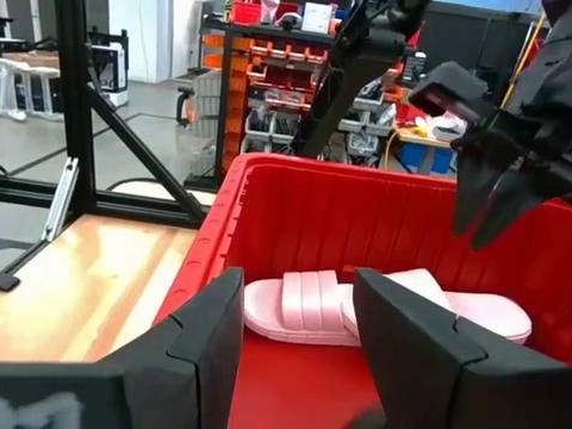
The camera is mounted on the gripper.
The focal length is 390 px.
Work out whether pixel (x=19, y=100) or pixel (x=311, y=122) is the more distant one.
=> pixel (x=19, y=100)
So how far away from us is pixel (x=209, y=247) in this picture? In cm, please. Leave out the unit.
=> 27
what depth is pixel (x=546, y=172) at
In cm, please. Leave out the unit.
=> 29
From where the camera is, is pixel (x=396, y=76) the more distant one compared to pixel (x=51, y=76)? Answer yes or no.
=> No.
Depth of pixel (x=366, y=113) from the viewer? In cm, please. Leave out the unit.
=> 218
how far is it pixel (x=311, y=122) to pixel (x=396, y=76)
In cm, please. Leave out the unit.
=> 178
